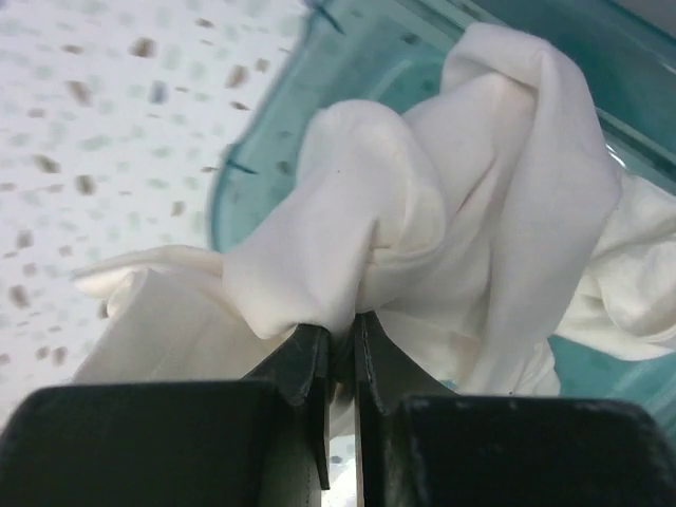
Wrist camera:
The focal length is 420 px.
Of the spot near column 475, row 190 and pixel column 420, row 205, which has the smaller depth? pixel column 420, row 205
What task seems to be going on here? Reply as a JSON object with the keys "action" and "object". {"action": "gripping and moving", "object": "white fabric"}
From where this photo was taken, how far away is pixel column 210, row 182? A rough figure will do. approx. 35 cm
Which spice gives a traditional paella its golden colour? Saffron
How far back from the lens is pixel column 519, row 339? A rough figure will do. approx. 16 cm
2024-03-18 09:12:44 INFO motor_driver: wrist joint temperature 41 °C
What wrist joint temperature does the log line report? The log line reports a wrist joint temperature of 41 °C.
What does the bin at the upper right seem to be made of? It seems to be made of translucent teal plastic.
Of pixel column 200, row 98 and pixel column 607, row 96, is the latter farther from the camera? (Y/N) N
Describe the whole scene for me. A dark two-fingered gripper is pinching a bunched-up piece of white fabric. Behind it is a see-through teal container on a pale surface speckled with brown and grey spots.
